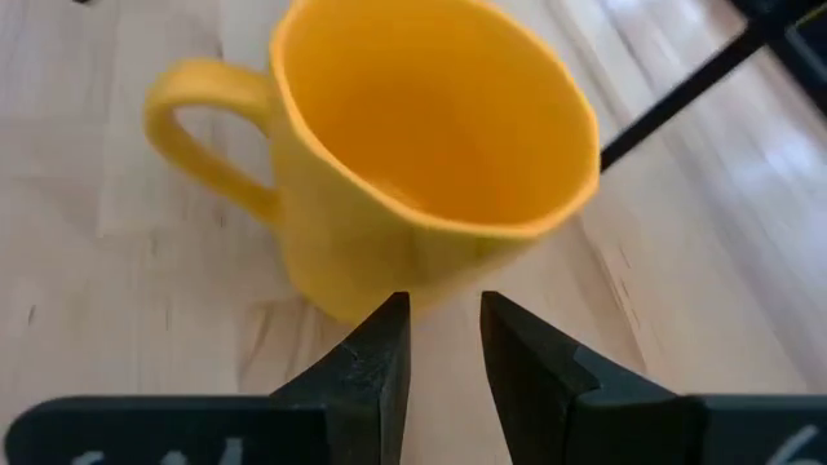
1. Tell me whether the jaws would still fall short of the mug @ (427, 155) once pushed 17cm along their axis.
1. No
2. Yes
1
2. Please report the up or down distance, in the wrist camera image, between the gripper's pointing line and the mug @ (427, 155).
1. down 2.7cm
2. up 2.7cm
2
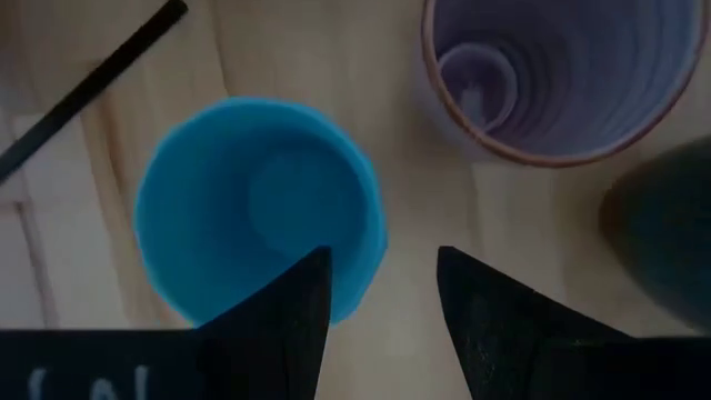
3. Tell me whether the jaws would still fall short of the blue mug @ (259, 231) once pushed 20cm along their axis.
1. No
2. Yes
1
